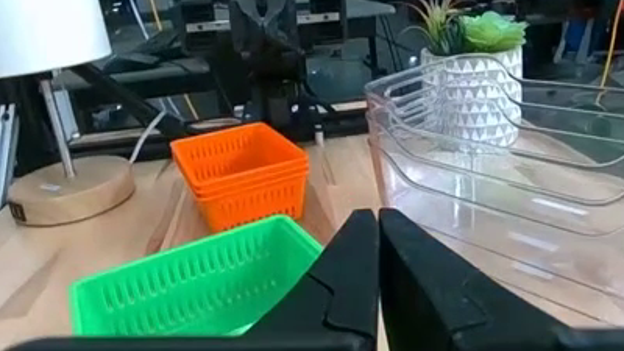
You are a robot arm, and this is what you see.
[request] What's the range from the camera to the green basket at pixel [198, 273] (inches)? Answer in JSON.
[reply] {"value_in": 14.4}
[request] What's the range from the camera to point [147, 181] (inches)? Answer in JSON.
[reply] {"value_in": 26.8}
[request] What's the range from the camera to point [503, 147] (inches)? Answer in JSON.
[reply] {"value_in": 25.2}
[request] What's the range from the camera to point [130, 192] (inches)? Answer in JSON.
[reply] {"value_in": 25.3}
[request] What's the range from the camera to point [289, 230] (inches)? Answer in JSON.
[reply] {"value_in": 14.7}
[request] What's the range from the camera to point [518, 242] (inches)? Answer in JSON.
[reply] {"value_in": 14.3}
